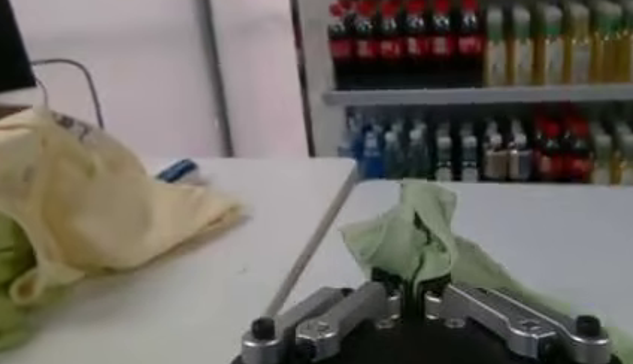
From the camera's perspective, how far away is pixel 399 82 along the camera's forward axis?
4.482 feet

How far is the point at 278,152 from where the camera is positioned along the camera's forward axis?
2.423 m

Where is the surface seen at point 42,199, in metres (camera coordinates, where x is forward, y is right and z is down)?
(0.447, -0.228, 0.014)

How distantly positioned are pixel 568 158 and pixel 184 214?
1138 millimetres

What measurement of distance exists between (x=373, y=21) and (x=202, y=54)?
1.146 metres

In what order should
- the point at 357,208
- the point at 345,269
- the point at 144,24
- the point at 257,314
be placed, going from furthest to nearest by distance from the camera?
the point at 144,24 > the point at 357,208 > the point at 345,269 > the point at 257,314

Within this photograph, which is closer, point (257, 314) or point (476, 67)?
point (257, 314)

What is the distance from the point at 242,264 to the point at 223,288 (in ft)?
0.121

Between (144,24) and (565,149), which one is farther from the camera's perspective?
(144,24)

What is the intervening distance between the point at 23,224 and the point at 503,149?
1.202 meters

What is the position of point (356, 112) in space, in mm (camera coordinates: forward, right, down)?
(1720, 143, -244)

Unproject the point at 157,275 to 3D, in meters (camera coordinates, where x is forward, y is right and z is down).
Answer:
(0.477, -0.143, 0.085)

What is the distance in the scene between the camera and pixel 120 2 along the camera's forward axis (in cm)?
226.8

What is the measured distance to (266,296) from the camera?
1.389 feet

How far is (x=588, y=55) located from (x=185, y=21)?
1.685m

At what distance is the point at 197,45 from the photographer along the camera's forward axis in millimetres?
2251

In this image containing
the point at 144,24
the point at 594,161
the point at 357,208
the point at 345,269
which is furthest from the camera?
the point at 144,24

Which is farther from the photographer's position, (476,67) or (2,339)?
(476,67)

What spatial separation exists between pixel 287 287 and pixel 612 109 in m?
1.370

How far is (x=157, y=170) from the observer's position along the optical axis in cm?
73.8

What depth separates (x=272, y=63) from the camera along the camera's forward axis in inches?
88.82

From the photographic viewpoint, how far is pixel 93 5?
7.571ft

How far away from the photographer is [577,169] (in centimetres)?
129.2
